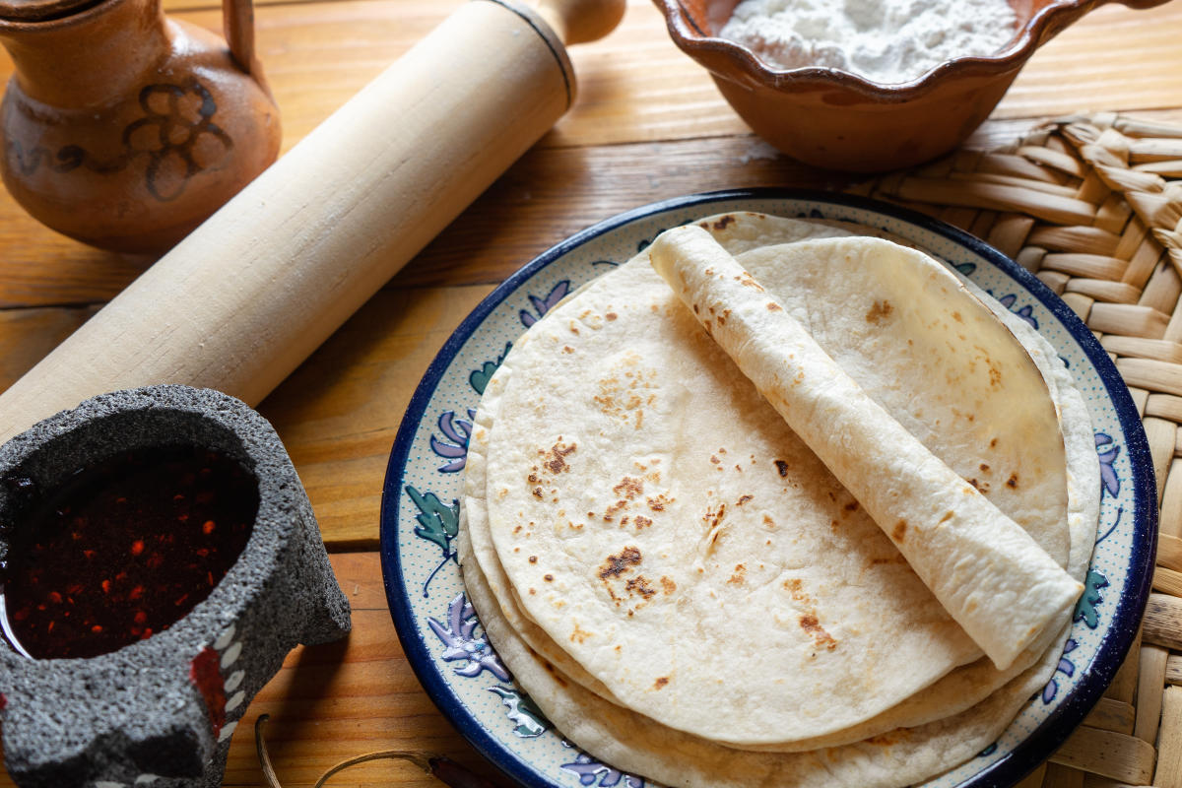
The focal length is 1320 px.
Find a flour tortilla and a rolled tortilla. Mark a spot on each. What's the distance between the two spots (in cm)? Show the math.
Flour tortilla: pixel (818, 522), depth ≈ 43.6 cm
Rolled tortilla: pixel (876, 456), depth ≈ 41.8 cm
Difference across the image ≈ 2.7 cm
Depth difference = 43.6 - 41.8 = 1.8 cm
Distance = √(difference across the image² + depth difference²) = √(2.7² + 1.8²) = 3.2 cm
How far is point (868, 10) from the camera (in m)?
0.541
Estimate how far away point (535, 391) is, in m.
0.475
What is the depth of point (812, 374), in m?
0.439
